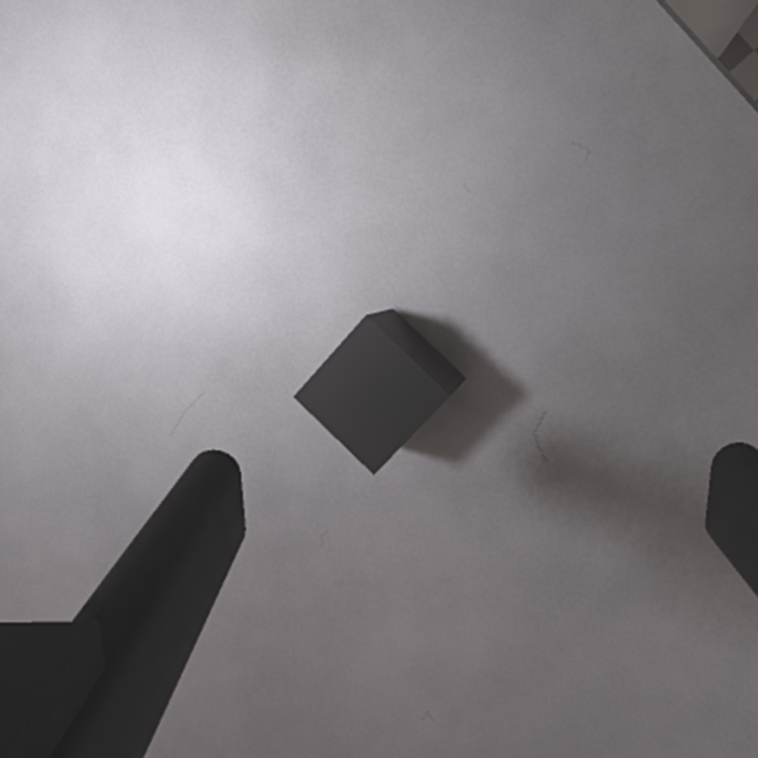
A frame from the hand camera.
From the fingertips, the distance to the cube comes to 0.057 m.
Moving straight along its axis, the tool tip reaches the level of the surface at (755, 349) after 0.063 m.
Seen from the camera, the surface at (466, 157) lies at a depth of 0.198 m.
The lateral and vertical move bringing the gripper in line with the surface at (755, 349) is 0.077 m to the right and 0.011 m up.
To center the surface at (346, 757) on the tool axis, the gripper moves 0.033 m to the left and 0.122 m down.
